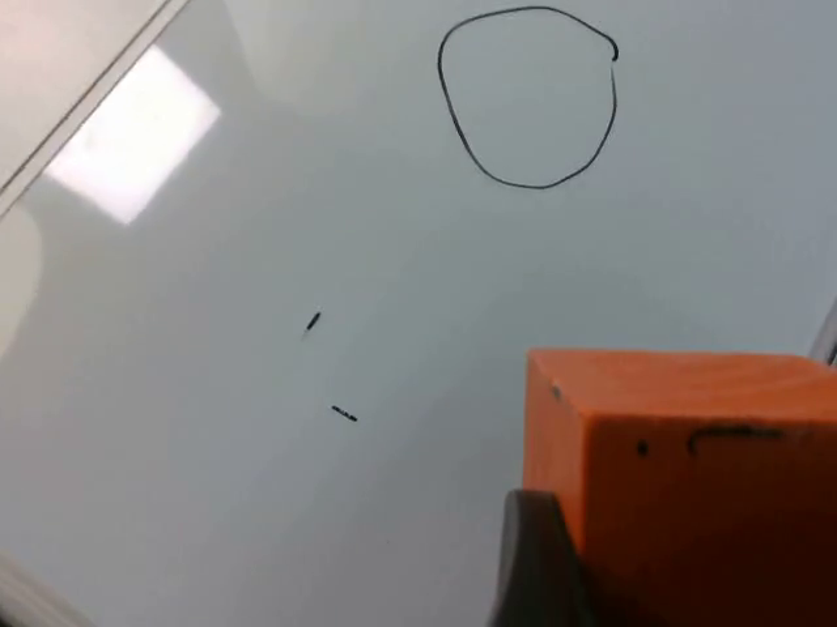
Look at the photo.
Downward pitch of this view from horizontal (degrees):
67
